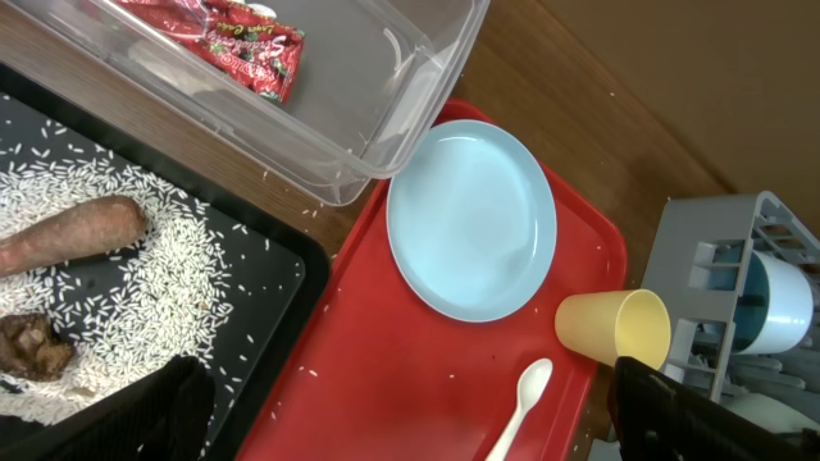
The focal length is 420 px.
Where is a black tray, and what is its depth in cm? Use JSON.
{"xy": [272, 313], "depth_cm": 31.5}
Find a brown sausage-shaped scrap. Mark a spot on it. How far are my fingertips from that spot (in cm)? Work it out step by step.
Where the fingertips would meet: pixel (406, 379), depth ≈ 9.5 cm
Brown sausage-shaped scrap: pixel (100, 224), depth ≈ 24.6 cm
Ahead = object depth − fingertip depth = 24.6 − 9.5 = 15.1 cm
Right of the fingertips ≈ -18.4 cm
Down from the fingertips ≈ -3.8 cm
Straight-line distance = √(ahead² + right² + down²) = √(15.1² + (-18.4)² + (-3.8)²) = 24.1 cm
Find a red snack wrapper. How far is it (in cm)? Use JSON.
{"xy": [249, 45], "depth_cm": 29.5}
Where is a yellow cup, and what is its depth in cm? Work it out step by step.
Pixel: (613, 322)
Edges: (609, 365), (616, 292)
Size in pixels = √((616 − 609)² + (365 − 292)²) = 73 px
Real size ≈ 6.8 cm
Depth = focal length × real size ÷ size in pixels = 420 × 6.8 ÷ 73 = 39.1 cm
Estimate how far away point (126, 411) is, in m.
0.069
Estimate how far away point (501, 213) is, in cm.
41.3
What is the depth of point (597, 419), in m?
0.451
